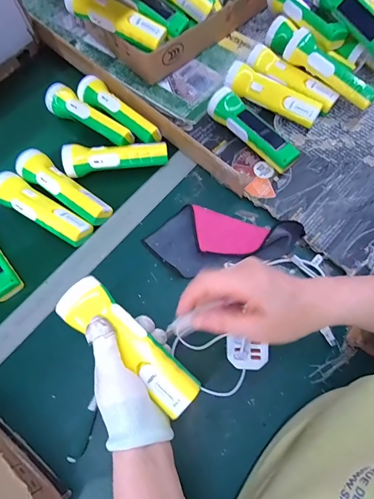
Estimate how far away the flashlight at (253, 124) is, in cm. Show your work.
Opposite edges: (212, 95), (291, 165)
Physical size: about 17.2 cm
Apparent size = sqrt((291 - 212)^2 + (165 - 95)^2) = 106 px
Focal length: about 330 px
Depth = focal length * physical size / apparent size = 330 * 17.2 / 106 = 53.5 cm
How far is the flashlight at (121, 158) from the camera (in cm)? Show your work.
Opposite edges: (61, 161), (168, 158)
Physical size: about 17.5 cm
Apparent size = sqrt((168 - 61)^2 + (161 - 158)^2) = 107 px
Depth = focal length * physical size / apparent size = 330 * 17.5 / 107 = 54.0 cm
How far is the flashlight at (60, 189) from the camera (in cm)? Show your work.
Opposite edges: (19, 155), (109, 217)
Physical size: about 17.4 cm
Apparent size = sqrt((109 - 19)^2 + (217 - 155)^2) = 109 px
Depth = focal length * physical size / apparent size = 330 * 17.4 / 109 = 52.7 cm
